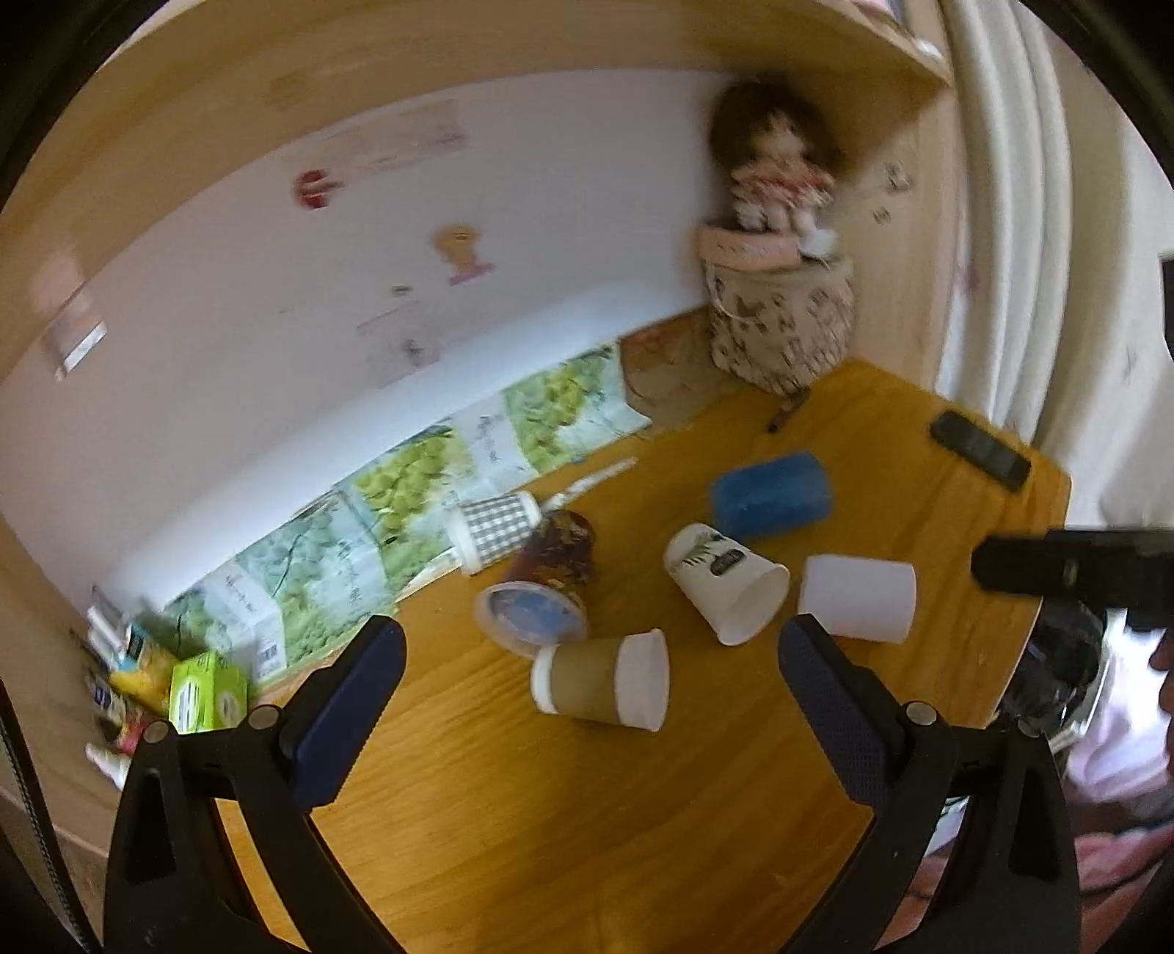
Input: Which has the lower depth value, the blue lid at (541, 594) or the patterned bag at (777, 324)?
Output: the blue lid
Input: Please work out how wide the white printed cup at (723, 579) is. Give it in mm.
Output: about 61 millimetres
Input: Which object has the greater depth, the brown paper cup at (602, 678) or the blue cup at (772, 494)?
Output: the blue cup
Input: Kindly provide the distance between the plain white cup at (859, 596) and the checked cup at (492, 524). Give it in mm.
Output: about 314 millimetres
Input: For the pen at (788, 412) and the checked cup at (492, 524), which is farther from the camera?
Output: the pen
